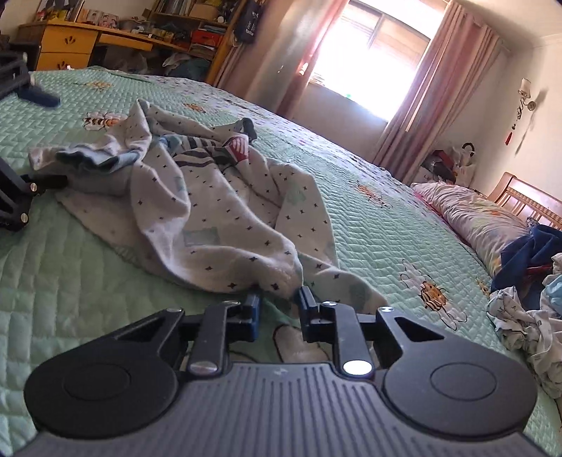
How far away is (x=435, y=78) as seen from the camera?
184.4 centimetres

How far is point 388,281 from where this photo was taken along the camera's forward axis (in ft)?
1.015

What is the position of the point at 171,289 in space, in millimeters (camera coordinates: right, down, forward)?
(-71, 39, 156)

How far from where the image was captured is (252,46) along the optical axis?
198.1cm

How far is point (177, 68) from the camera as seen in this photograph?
1.907m

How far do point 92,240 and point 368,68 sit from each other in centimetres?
293.3

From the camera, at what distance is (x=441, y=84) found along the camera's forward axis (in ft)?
6.060

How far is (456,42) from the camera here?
63.15 inches

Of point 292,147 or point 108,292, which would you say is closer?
point 108,292

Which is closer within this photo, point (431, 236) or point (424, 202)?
point (431, 236)

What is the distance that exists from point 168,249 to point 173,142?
204 millimetres

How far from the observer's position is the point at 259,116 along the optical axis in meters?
1.139

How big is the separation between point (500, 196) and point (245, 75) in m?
2.303

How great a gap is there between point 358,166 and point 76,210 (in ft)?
3.705

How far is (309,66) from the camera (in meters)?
2.056

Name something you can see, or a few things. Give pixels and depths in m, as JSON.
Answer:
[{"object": "bed", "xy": [88, 281], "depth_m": 0.126}, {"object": "pillow", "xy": [471, 214], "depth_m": 0.889}]

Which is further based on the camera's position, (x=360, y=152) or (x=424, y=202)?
(x=360, y=152)

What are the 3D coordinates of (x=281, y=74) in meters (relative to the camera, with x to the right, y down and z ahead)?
(-0.004, -1.409, 2.110)
